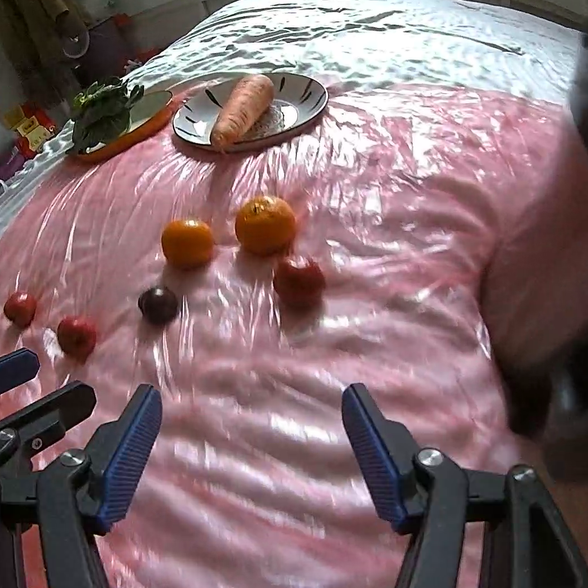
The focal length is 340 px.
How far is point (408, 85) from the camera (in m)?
0.33
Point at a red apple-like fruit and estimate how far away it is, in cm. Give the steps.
Location: (299, 281)
Endpoints: (295, 308), (303, 256)
Size in pixels = √((303 − 295)² + (308 − 256)²) = 53 px
Actual size ≈ 3.3 cm
Depth = focal length × actual size / size in pixels = 340 × 3.3 / 53 = 21.2 cm
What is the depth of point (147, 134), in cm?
40.4
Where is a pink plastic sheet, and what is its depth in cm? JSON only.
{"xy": [253, 538], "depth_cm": 14.1}
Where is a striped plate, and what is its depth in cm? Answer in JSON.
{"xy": [299, 97], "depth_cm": 40.0}
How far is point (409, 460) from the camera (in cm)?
7.5
